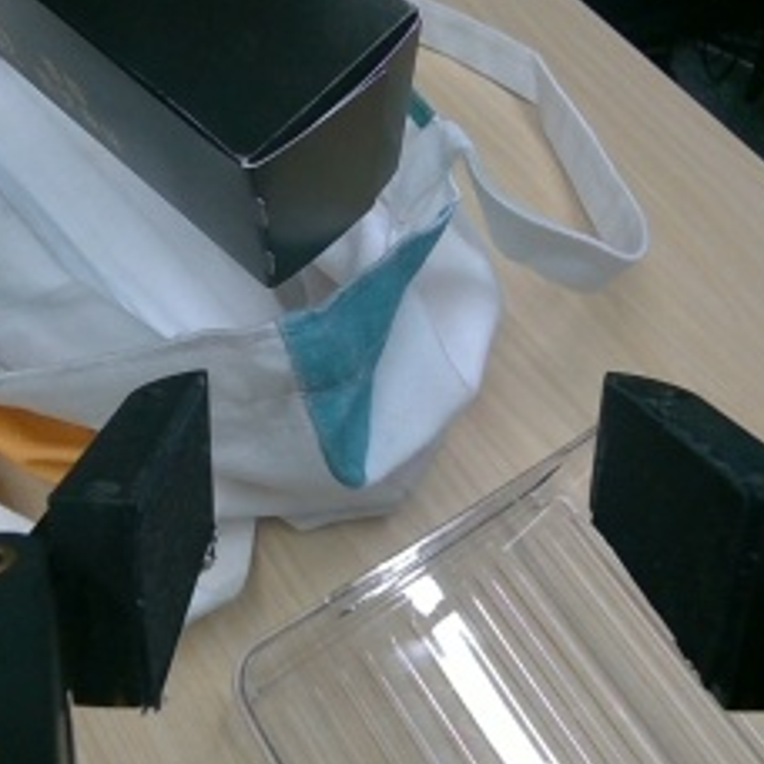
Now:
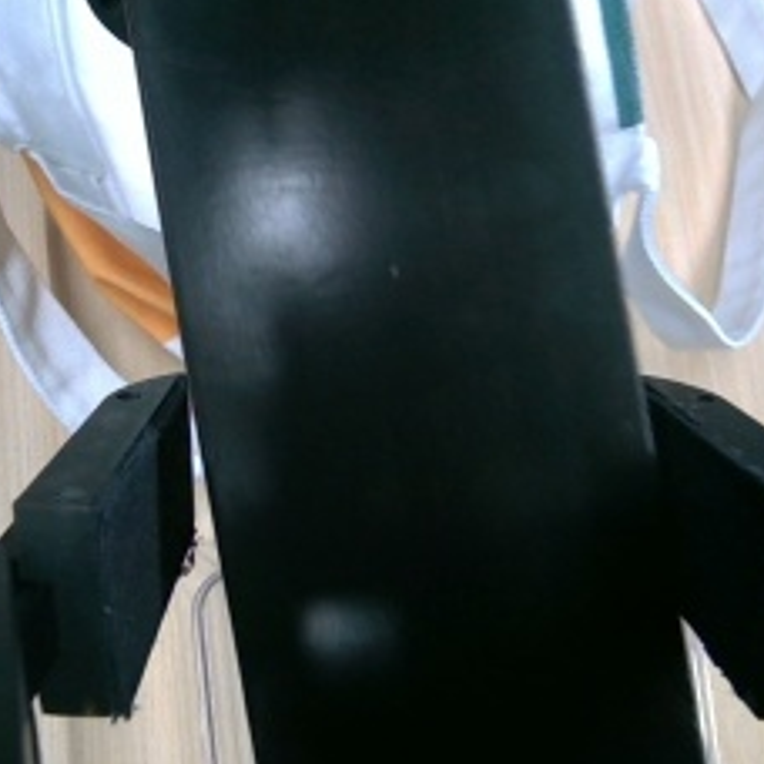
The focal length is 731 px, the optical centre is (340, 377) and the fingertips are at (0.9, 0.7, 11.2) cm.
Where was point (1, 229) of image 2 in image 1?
out of view
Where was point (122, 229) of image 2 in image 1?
[21, 385]
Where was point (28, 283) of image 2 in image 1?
out of view
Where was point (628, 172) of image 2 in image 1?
[444, 150]
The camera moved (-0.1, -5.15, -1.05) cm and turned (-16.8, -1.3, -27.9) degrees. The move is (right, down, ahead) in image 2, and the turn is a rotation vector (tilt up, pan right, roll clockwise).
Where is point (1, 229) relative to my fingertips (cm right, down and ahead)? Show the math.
In image 1: out of view, so can't triangulate
Depth ≈ 21.1 cm
Right of the camera = (x − centre x) × depth ÷ focal length = (1 − 340) × 21.1 ÷ 731 = -9.8 cm
Down from the camera = (y − centre y) × depth ÷ focal length = (229 − 377) × 21.1 ÷ 731 = -4.3 cm
Offset = (right, down, depth) − fingertips = (-9.8, -4.3, 21.1) − (0.9, 0.7, 11.2) = (-10.7, -5.0, 9.9) cm
If I closed now, would that point be between the fingertips? no
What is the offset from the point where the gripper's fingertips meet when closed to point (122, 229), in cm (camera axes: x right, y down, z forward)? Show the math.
In image 1: (21, 385)
Lens distortion: small
Corrected for the turn = (21, 385) rotated by (16.8, 1.3, 27.9) degrees = (107, 15)
Parallax in y = 15 − 229 = -214 px
Pixels from centre = 15 − 377 = -362 px
Depth = (focal length × move down − pixels from centre × move ahead) ÷ parallax = (731 × (-5.15) − (-362) × (-1.05)) ÷ (-214) = (-3764.65 − 380.1) ÷ (-214) = -4144.75 ÷ (-214) = 19.4 cm
Right of the camera = (x − centre x) × depth ÷ focal length = (122 − 340) × 19.4 ÷ 731 = -5.8 cm
Down from the camera = (y − centre y) × depth ÷ focal length = (229 − 377) × 19.4 ÷ 731 = -3.9 cm
Offset = (right, down, depth) − fingertips = (-5.8, -3.9, 19.4) − (0.9, 0.7, 11.2) = (-6.7, -4.6, 8.2) cm
If I closed now, would that point be between the fingertips? no
